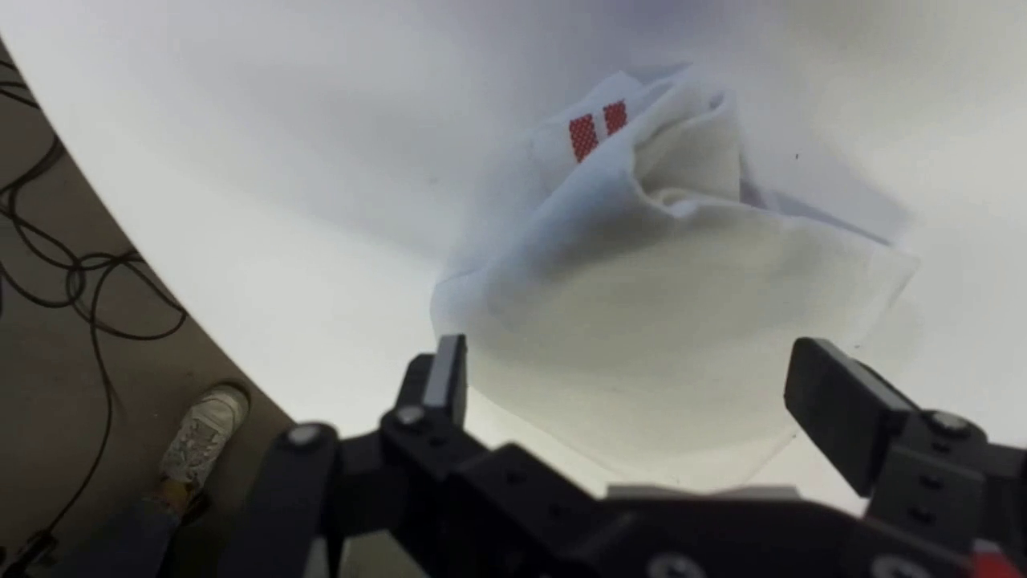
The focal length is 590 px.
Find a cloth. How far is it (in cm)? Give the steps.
Position in the image: (636, 286)
Opposite edges: (548, 431), (744, 171)
Size in the image = √((744 - 548)² + (431 - 171)²) = 326 px
True size ≈ 13.7 cm
Depth = focal length · true size / size in the image = 590 · 13.7 / 326 = 24.8 cm
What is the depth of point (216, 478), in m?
1.254
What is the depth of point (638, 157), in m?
0.204
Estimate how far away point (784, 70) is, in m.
0.213
